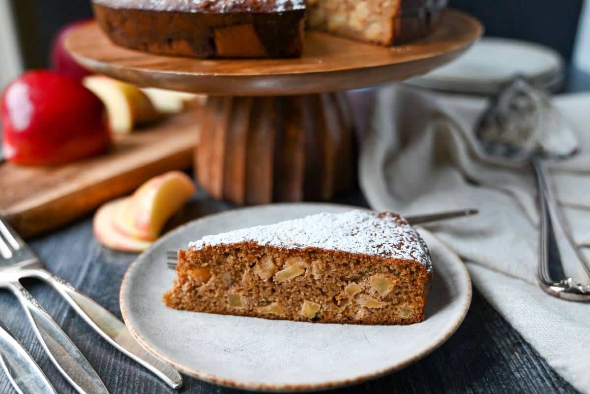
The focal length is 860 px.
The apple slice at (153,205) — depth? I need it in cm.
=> The depth is 48.2 cm.
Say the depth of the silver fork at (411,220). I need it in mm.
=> Approximately 471 mm.
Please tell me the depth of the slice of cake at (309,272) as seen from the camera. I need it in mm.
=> Maybe 407 mm.
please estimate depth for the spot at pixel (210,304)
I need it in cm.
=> Close to 41.5 cm.
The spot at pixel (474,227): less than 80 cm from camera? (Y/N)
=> Y.
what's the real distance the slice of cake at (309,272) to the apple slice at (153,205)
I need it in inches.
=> About 4.7 in.
